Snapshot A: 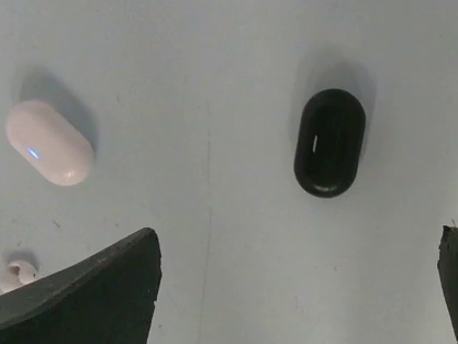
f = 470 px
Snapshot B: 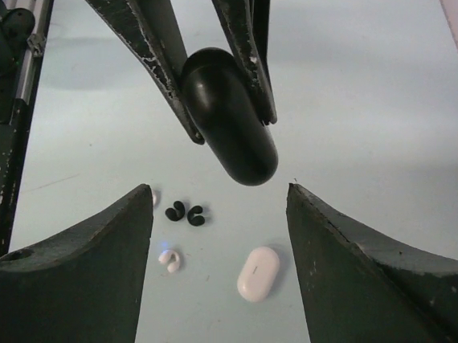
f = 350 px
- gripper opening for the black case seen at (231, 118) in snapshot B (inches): 0.9
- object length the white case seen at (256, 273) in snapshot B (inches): 2.7
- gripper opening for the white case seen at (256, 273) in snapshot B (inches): 1.6
